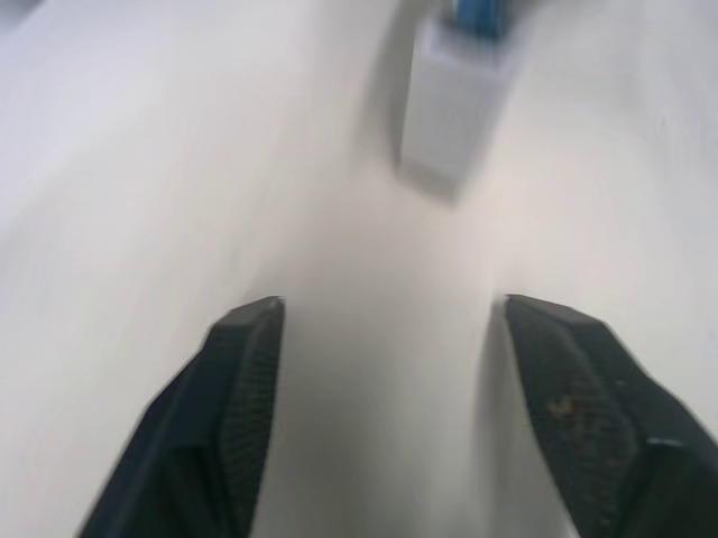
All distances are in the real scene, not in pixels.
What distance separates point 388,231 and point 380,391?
1.57 inches

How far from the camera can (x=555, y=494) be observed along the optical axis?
87 mm

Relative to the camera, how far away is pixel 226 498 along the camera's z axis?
0.064 metres

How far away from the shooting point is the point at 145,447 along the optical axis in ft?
0.205

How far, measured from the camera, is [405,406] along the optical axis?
95 mm

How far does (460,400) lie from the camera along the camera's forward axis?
0.096 metres

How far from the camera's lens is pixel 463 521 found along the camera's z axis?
0.087m

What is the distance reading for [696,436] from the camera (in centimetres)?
6.0

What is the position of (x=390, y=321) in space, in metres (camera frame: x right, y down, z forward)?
(0.007, 0.012, 0.103)

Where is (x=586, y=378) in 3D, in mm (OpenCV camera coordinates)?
(34, 16, 66)

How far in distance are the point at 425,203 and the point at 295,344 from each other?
0.161 feet

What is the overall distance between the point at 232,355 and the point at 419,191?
0.068 metres

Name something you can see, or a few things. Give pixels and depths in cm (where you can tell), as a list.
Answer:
- blue cable [482, 15]
- white coupler [454, 107]: 9.2 cm

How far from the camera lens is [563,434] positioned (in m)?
0.073

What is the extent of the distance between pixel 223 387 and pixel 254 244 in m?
0.050
